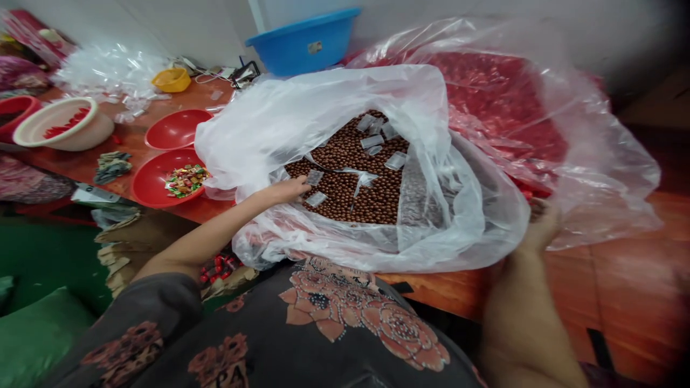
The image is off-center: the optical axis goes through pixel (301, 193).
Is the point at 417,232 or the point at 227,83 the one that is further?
the point at 227,83

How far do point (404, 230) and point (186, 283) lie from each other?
383 millimetres

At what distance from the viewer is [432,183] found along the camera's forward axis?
32.3cm

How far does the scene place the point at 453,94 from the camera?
491 millimetres

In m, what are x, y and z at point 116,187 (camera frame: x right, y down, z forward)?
(-0.675, -0.030, 0.615)

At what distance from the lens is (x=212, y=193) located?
1.621 feet

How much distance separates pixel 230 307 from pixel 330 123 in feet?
1.496

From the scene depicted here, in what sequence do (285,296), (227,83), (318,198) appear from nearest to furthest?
(285,296)
(318,198)
(227,83)

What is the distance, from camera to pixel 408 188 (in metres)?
0.369

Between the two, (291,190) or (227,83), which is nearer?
(291,190)

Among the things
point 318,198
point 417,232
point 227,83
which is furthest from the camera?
point 227,83

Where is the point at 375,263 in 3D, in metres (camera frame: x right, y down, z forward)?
(0.149, 0.187, 0.343)

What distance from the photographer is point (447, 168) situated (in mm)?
340

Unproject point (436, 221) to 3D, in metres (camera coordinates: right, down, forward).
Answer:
(0.260, 0.069, 0.327)

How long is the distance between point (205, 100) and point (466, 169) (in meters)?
0.980

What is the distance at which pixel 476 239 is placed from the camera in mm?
285

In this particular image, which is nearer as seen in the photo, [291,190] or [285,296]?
[285,296]

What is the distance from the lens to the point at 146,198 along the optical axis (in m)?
0.486

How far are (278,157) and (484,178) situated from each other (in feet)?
1.401

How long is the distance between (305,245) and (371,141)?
0.381 m

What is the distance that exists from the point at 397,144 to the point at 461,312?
0.478m

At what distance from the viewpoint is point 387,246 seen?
348 mm

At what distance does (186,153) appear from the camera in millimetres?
515
